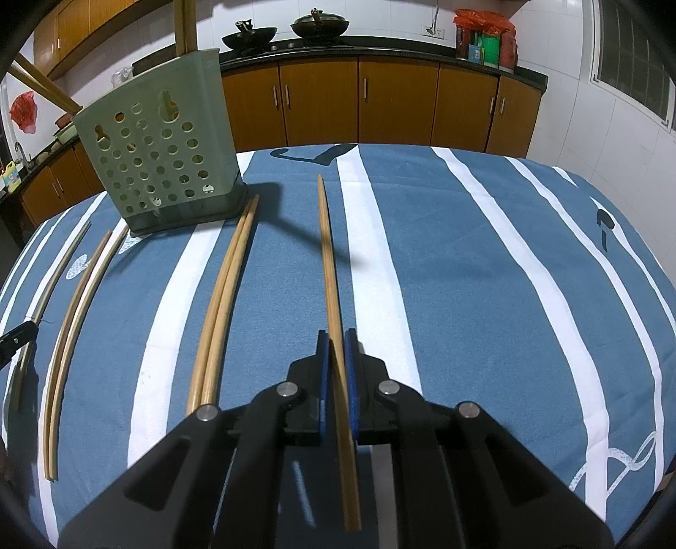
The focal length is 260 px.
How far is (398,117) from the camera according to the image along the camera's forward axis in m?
1.16

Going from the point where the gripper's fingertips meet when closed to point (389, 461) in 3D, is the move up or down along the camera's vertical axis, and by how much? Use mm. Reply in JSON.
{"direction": "down", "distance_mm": 47}

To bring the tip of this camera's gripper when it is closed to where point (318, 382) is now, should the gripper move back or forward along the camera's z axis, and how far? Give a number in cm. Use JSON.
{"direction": "back", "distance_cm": 4.8}

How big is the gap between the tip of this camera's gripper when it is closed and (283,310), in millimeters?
41

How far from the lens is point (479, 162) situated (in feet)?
0.95

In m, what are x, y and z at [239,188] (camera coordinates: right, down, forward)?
(-0.090, -0.080, 0.219)

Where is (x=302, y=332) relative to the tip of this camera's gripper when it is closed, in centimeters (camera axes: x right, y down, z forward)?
(-2.0, -0.6, 1.0)

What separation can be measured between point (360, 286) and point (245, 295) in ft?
0.24

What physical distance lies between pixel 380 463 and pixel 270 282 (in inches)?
4.81

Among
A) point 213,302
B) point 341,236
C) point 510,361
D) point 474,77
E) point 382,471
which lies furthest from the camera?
point 474,77

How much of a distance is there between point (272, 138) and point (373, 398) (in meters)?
1.42

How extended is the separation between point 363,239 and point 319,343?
100 millimetres

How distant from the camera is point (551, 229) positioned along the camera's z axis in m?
0.20

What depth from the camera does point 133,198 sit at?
0.574ft

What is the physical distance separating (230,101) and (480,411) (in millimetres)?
1447

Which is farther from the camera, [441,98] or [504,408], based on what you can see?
[441,98]

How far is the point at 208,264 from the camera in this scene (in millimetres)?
174

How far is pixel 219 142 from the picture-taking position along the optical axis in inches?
6.46

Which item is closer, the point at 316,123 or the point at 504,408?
the point at 504,408

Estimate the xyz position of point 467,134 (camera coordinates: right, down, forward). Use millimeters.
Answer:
(764, -826, 1218)

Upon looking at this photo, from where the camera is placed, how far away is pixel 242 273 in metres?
0.17

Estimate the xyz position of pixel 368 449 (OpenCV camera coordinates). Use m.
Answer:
(0.014, 0.078, 0.097)

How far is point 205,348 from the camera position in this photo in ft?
0.42

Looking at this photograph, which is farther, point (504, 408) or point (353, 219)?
point (353, 219)

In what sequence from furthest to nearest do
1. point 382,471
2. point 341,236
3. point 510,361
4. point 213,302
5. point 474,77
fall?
point 474,77
point 341,236
point 213,302
point 510,361
point 382,471

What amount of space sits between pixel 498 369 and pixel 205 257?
0.687ft

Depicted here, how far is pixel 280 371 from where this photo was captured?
0.406 ft
